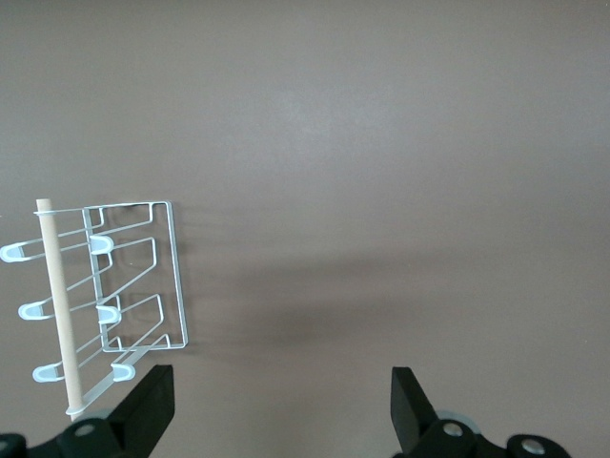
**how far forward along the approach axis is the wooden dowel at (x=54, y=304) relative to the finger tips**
Still 22.5 cm.

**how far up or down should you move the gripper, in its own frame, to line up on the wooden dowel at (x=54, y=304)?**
Move the gripper 3.5 cm down.

